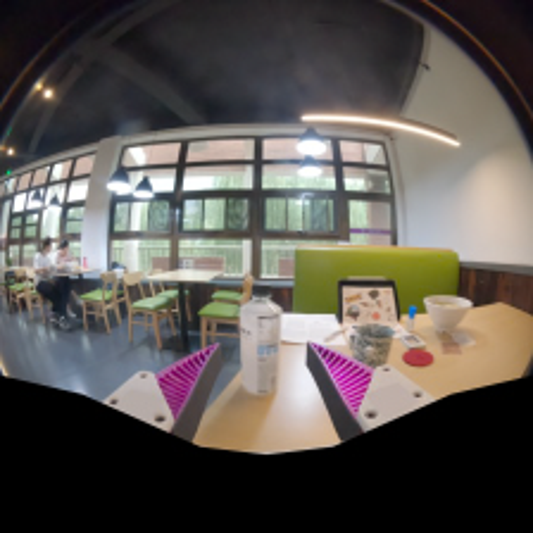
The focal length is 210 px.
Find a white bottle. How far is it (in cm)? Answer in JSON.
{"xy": [260, 317], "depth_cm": 31.4}
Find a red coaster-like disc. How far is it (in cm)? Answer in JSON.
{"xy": [415, 358], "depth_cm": 35.2}
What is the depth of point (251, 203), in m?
3.181
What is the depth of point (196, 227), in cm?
317.9
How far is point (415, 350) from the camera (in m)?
0.387
